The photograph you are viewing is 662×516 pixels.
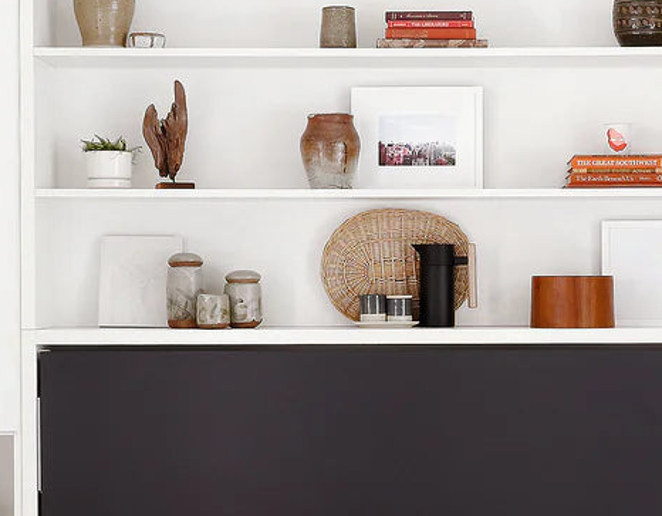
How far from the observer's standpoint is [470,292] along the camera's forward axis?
12.7 feet

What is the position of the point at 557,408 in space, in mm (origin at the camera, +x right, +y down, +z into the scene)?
(606, 402, 3503)

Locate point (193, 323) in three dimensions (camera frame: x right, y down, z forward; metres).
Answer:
(-0.38, 0.18, 3.72)

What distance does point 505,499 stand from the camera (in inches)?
138

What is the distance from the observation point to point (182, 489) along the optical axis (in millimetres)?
3561

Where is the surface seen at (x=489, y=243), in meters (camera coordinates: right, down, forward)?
(0.47, -0.04, 3.88)

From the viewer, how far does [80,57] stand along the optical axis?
12.1ft

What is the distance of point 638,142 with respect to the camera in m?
3.88

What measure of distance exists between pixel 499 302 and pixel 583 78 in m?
0.70

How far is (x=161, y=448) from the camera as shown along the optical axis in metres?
3.57

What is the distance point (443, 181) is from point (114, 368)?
1065mm

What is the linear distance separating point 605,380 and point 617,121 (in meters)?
0.82

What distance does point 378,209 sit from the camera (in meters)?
3.87

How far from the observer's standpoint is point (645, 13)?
3.62 meters

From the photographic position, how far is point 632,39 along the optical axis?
12.0ft

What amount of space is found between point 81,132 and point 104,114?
0.09 meters

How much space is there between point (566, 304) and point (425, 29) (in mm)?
849

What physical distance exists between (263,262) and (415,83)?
69cm
